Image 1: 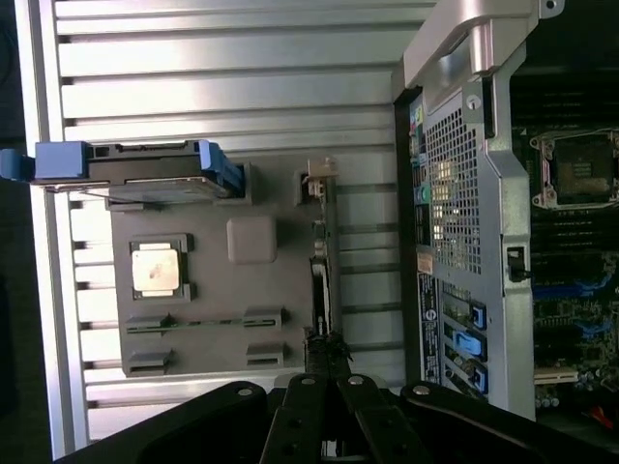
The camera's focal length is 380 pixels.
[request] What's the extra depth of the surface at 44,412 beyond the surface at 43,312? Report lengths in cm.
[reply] Looks like 84.5 cm.
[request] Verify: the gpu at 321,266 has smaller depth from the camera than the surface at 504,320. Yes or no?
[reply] no
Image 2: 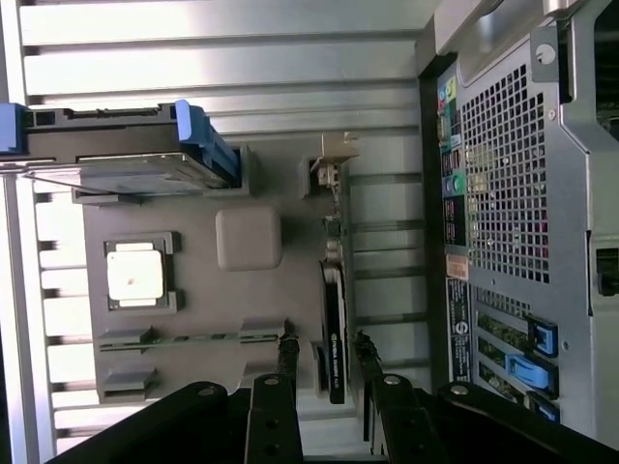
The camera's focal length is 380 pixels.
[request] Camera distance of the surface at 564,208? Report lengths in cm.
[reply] Its depth is about 16.7 cm.
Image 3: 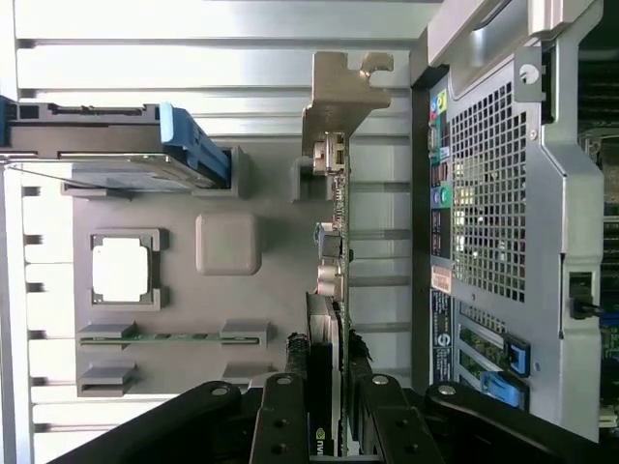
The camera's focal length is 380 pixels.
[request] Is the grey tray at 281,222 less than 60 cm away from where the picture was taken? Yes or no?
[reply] yes
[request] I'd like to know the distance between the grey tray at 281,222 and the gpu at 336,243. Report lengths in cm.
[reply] The distance is about 16.9 cm.
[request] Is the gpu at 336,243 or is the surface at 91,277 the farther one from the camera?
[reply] The surface at 91,277 is deeper.
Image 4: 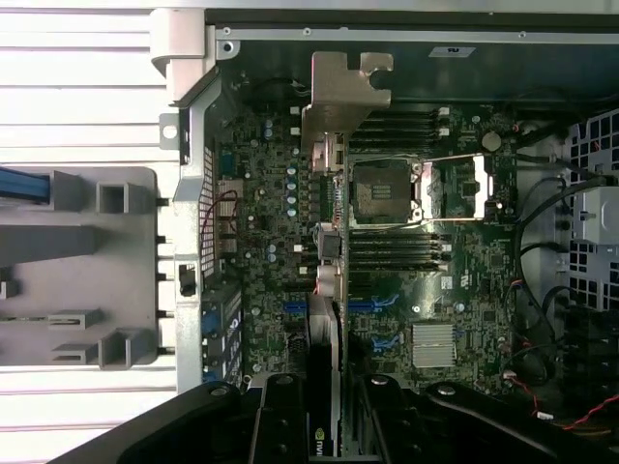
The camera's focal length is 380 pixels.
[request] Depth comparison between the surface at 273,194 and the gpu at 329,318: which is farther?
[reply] I think the surface at 273,194.
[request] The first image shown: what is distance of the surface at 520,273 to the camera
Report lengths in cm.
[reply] The surface at 520,273 sits about 21.1 cm away.
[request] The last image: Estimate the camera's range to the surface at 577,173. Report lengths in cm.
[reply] It's 38.7 cm away.
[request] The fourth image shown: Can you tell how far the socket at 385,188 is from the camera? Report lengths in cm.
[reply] Depth: 38.7 cm.
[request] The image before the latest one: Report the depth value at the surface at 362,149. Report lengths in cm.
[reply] I'd estimate 32.0 cm.
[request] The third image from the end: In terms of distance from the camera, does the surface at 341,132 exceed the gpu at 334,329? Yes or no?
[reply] yes
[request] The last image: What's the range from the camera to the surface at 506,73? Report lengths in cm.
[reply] I'd estimate 31.1 cm.
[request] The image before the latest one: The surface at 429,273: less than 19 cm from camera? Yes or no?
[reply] no
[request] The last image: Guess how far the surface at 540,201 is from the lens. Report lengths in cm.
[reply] Its depth is about 39.9 cm.
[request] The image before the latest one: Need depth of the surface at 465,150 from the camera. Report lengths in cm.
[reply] It's about 24.5 cm away.
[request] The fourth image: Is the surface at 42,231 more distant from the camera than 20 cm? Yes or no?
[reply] yes
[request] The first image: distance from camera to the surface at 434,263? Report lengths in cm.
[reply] Estimated at 32.0 cm.
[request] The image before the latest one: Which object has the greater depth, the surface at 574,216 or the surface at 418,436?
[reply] Farther: the surface at 574,216
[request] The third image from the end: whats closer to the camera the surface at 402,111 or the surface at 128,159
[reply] I'd say the surface at 128,159.
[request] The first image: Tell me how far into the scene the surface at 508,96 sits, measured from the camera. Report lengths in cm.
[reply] That's 22.5 cm.
